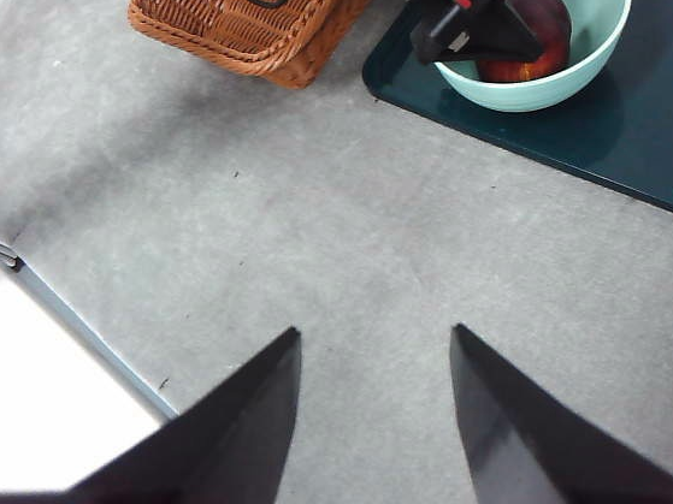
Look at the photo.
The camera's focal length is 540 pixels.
Input: With pixel x increasing to the right, is the image centre's x minus the plum @ (538, 23)'s x-coordinate positive or negative?
Output: negative
Input: Was the camera aimed too far left to have the plum @ (538, 23) centred?
Output: yes
